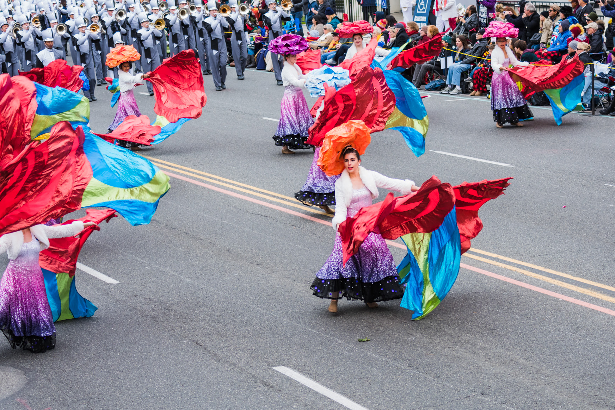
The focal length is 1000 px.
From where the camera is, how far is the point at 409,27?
79.4 ft

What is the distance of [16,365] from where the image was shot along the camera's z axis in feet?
30.9

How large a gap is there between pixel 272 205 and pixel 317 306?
4427 millimetres

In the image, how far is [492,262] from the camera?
11514mm

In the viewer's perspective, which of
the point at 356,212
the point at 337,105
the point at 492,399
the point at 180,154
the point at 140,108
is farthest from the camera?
the point at 140,108

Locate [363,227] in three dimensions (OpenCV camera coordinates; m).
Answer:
(0.52, 0.21, 9.33)

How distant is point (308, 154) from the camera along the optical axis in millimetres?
17918

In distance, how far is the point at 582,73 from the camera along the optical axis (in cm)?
1861

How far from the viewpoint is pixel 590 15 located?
2126 cm

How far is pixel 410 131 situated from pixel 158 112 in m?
5.70

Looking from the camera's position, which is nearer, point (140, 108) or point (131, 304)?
point (131, 304)

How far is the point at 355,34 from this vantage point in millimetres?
18058

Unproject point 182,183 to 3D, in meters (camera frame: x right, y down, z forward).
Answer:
(-2.06, -0.35, 16.57)

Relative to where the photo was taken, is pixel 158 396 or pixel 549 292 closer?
pixel 158 396

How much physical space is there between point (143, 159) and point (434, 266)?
137 inches

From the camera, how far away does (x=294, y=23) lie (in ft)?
103

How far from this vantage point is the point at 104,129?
21.2m

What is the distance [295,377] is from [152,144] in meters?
10.1

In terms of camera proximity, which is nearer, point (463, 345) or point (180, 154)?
point (463, 345)

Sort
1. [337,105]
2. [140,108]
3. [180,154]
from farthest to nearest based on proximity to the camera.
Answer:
[140,108], [180,154], [337,105]

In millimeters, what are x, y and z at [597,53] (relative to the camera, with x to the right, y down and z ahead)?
(5942, -3107, 20558)

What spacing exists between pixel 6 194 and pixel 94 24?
19.0 m

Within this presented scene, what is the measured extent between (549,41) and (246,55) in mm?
9649
